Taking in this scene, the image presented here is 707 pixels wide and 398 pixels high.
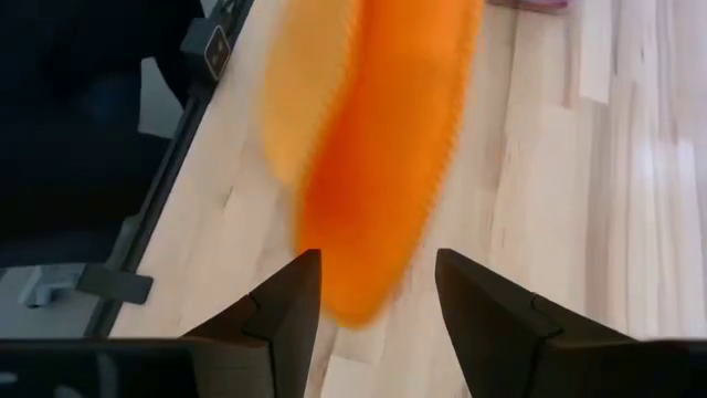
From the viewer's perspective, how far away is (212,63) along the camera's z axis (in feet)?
1.200

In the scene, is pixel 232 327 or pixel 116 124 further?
pixel 116 124

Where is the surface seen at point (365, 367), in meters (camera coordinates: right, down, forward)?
(0.012, 0.155, 0.335)

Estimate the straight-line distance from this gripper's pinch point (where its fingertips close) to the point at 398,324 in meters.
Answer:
0.263

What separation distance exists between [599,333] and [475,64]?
44.9 centimetres

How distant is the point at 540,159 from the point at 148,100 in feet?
1.457

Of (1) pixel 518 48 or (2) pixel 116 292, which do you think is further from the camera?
(1) pixel 518 48

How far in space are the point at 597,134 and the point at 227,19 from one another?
45.8 centimetres

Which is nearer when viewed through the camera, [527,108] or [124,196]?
[124,196]

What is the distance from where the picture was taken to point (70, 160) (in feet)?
1.139

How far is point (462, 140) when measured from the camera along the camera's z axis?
416 mm

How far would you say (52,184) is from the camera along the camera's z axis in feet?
1.116

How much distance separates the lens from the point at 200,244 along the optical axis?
1.135 ft

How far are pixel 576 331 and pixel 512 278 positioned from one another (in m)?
0.349

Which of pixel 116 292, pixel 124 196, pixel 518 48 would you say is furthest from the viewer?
pixel 518 48

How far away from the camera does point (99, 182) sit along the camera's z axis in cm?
34.9

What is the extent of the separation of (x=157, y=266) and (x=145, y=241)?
27 mm

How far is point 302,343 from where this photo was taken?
79 mm

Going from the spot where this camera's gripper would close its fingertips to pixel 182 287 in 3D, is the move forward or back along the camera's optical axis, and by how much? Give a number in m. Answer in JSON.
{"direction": "forward", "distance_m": 0.224}

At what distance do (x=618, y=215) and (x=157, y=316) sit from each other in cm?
50.3

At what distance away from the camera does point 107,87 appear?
37.4cm

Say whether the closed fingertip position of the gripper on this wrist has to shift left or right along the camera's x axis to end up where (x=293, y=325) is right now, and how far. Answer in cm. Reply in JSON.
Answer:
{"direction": "left", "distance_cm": 2.2}

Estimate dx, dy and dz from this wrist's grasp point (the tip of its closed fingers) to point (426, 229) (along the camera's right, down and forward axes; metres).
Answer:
(0.068, 0.011, 0.271)

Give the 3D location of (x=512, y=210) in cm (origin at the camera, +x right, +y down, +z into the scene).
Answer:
(17.8, 1.0, 40.0)

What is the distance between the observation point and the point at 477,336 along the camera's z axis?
0.081 metres

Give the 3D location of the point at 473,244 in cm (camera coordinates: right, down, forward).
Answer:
(12.9, 4.6, 38.3)

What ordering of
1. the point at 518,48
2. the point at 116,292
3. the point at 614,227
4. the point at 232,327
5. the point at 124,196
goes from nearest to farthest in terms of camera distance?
the point at 232,327 < the point at 116,292 < the point at 124,196 < the point at 614,227 < the point at 518,48
